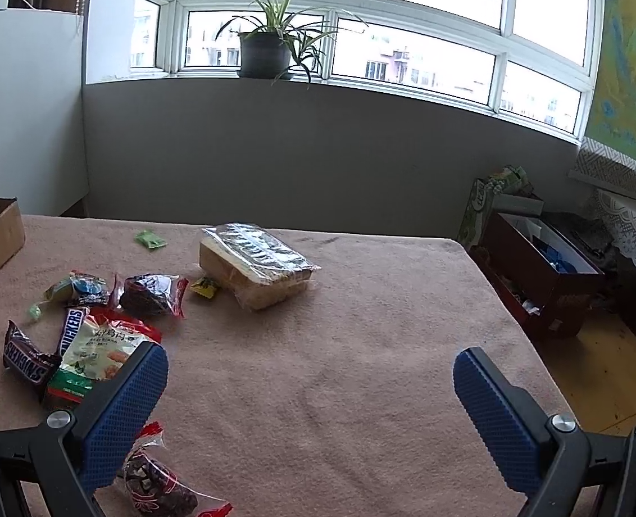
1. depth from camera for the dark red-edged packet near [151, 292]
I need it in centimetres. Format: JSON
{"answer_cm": 28.6}
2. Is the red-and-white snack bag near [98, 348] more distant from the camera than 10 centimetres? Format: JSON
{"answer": true}
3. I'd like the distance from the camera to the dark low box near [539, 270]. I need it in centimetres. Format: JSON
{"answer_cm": 64.0}
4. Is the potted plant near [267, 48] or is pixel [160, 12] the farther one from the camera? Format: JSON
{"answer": "pixel [160, 12]"}
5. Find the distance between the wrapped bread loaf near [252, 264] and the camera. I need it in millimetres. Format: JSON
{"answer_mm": 321}
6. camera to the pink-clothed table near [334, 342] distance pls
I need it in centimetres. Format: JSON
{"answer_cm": 29.8}
